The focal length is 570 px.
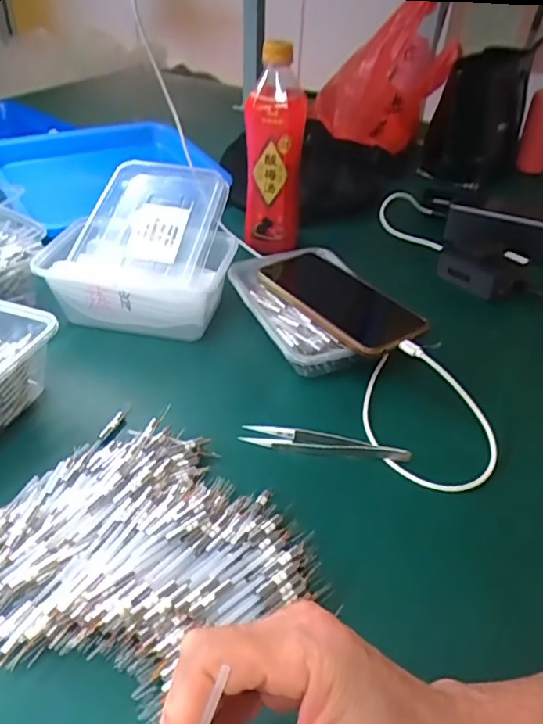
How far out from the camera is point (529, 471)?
0.437 m

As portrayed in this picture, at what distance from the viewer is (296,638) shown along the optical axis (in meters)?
0.196

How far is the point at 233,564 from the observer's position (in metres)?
0.333

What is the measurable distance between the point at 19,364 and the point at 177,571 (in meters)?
0.197

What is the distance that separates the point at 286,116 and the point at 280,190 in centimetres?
7.9

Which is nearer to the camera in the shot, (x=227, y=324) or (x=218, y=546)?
(x=218, y=546)

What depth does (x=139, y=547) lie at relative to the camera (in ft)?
1.083

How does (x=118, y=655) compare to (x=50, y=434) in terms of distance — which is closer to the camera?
(x=118, y=655)

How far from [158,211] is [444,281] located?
12.70 inches

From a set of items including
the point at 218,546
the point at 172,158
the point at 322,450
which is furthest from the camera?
the point at 172,158

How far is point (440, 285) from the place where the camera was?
63.3 centimetres

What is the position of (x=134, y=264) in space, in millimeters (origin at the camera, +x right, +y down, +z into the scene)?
(-133, -95, 554)

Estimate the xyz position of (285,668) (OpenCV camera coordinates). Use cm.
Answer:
(0.5, 10.3, 19.0)

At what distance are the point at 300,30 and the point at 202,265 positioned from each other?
2377 mm

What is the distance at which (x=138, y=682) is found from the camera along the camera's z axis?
0.952ft

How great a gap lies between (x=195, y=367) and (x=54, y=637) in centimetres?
29.0

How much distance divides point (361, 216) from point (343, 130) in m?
0.273

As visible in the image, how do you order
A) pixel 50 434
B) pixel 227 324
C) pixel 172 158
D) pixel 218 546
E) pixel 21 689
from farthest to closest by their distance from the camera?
1. pixel 172 158
2. pixel 227 324
3. pixel 50 434
4. pixel 218 546
5. pixel 21 689

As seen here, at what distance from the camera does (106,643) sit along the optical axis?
0.299 m

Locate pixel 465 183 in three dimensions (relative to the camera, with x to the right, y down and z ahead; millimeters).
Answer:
(303, -280, 887)

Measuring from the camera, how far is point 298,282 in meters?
0.706

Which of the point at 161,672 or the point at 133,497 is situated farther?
the point at 133,497

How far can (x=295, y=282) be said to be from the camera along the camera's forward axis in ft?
2.354
